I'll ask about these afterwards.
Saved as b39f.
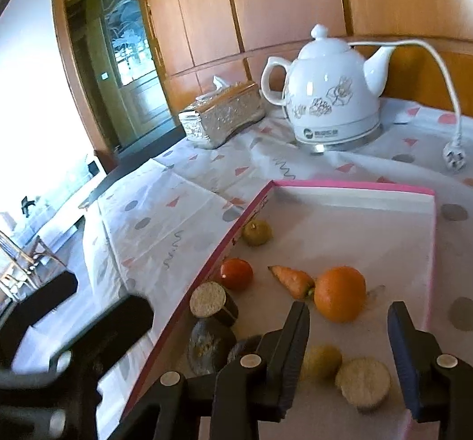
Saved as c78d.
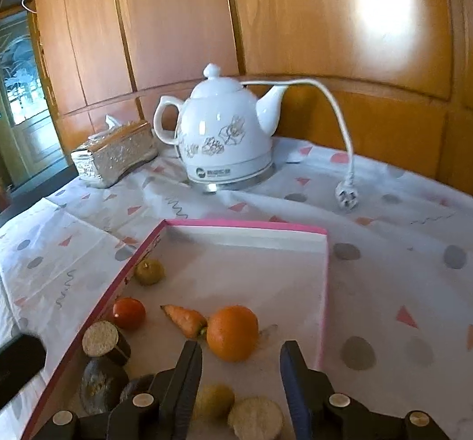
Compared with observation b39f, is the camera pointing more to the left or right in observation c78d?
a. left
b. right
b
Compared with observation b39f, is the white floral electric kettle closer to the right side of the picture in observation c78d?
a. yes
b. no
b
